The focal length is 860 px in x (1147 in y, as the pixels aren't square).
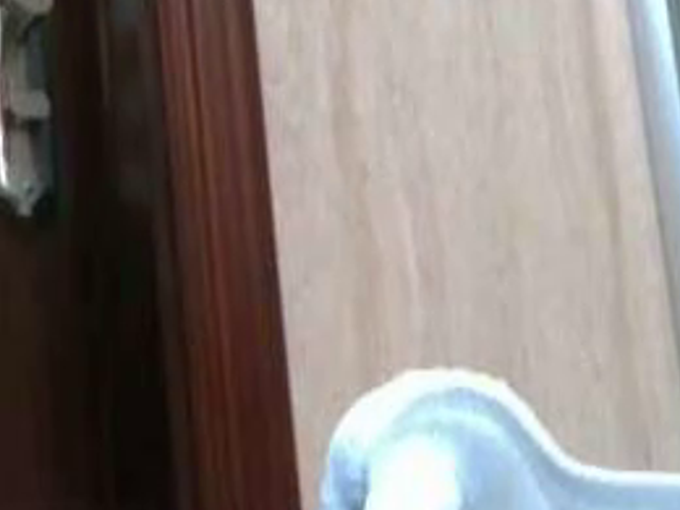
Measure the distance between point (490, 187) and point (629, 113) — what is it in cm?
23.8

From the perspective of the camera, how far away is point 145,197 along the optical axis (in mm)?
572

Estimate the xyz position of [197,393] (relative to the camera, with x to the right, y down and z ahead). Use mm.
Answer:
(-89, 65, 536)

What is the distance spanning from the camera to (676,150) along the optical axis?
90.0 cm

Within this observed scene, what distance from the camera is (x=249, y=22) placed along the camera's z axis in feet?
1.932

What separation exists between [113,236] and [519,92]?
1.274ft

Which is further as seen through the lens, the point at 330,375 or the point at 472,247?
the point at 472,247

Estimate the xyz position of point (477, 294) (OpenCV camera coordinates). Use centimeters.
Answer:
(11.3, 2.4, 71.3)

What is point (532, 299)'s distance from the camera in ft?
2.474

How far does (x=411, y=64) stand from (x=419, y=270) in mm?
131

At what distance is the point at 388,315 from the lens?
0.651 meters

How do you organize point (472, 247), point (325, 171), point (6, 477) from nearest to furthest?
1. point (6, 477)
2. point (325, 171)
3. point (472, 247)

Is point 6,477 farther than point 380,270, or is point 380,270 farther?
point 380,270

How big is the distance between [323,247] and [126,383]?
0.155 meters

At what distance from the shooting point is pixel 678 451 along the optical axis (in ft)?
2.805

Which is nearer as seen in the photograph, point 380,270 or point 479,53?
point 380,270

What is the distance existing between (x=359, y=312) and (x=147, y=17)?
0.709ft

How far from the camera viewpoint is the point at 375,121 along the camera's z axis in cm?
67.4

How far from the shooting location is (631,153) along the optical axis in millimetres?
888

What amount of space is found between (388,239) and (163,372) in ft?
0.651

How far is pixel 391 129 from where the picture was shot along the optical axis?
0.682 meters

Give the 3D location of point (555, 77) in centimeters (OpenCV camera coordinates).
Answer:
(20.7, -12.8, 82.8)

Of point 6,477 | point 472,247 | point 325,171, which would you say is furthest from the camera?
point 472,247
